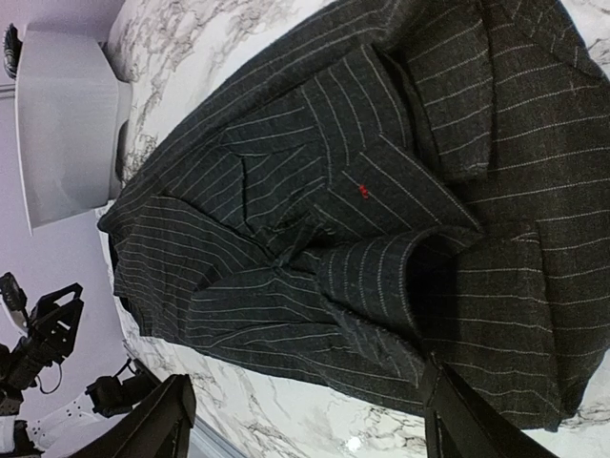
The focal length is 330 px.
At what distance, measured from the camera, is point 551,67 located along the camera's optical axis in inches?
3.45

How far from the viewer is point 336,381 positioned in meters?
0.188

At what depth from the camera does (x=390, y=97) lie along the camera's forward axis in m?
0.131

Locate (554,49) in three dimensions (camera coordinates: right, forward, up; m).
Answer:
(0.097, 0.084, 0.067)

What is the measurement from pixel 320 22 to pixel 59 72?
38.8 cm

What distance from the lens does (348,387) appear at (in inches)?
7.15

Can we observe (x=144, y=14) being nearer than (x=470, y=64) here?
No

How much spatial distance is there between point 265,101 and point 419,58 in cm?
9.5

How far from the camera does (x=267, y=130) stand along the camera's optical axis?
7.56 inches

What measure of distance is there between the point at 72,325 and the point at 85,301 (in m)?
0.436

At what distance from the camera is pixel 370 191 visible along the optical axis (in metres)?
0.132

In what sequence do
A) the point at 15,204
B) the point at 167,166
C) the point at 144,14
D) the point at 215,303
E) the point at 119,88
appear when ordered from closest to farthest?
the point at 215,303, the point at 167,166, the point at 144,14, the point at 119,88, the point at 15,204

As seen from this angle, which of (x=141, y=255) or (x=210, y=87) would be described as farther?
(x=141, y=255)

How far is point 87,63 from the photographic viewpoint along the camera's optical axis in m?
0.383

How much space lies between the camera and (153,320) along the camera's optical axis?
42.2cm

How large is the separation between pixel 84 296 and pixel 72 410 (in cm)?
32.2

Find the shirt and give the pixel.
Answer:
[333,239]

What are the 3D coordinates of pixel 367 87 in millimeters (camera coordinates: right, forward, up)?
(31, 135, 62)
